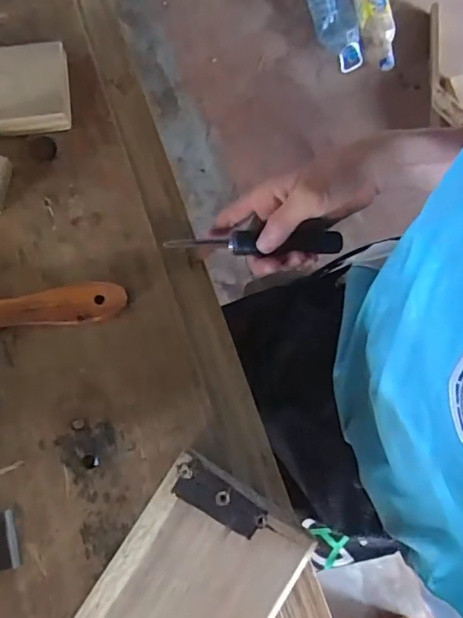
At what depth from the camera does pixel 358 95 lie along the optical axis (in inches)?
50.62

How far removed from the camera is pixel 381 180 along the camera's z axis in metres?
0.37

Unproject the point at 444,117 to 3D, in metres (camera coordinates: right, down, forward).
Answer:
(0.514, -0.464, 1.234)

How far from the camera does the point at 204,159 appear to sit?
122.6 cm

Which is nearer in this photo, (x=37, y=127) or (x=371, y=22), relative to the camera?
(x=37, y=127)

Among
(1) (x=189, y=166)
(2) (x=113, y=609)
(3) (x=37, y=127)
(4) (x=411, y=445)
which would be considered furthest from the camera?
(1) (x=189, y=166)

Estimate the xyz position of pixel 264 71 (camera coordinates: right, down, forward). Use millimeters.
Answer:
(84, -610, 1281)

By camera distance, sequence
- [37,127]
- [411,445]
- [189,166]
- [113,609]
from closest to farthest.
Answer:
[113,609], [411,445], [37,127], [189,166]

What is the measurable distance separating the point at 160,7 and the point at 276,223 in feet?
4.10

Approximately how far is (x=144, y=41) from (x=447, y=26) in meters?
0.80

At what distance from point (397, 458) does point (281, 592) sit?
0.13m

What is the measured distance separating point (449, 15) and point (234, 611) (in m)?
1.54

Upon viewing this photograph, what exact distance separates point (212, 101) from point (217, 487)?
119.4 cm

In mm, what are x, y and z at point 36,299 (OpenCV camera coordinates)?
(-139, -7, 349)

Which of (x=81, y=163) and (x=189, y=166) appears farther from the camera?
(x=189, y=166)

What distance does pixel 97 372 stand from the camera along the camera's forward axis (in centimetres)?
35.4

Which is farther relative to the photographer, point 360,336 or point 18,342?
point 360,336

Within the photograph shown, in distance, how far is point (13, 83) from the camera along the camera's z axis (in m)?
0.37

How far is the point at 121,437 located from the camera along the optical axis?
34.5 cm

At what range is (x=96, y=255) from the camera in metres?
0.36

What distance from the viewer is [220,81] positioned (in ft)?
4.28

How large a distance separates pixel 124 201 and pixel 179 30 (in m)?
1.16

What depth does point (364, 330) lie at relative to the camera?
39.7cm
